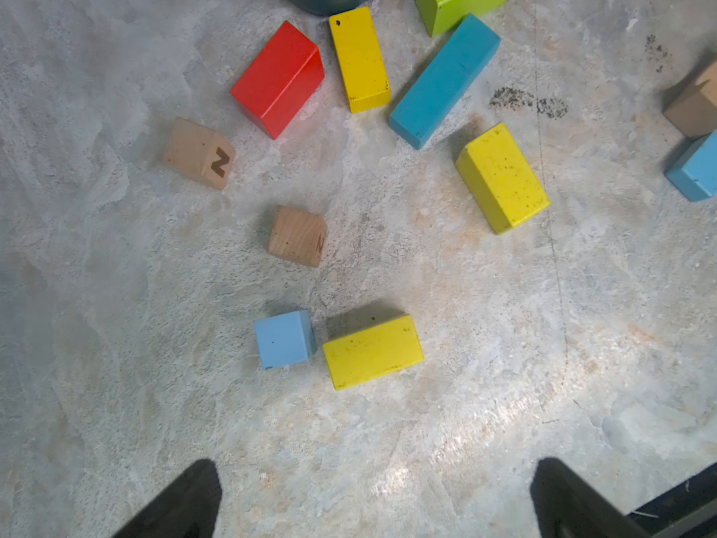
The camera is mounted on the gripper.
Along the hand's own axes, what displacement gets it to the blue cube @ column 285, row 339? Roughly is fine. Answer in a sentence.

The gripper should go 6 cm to the left, 4 cm down and 11 cm forward.

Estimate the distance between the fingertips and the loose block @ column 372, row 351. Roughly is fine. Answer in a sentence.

The distance from the fingertips to the loose block @ column 372, row 351 is 11 cm.

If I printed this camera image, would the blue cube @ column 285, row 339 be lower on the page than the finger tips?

No.

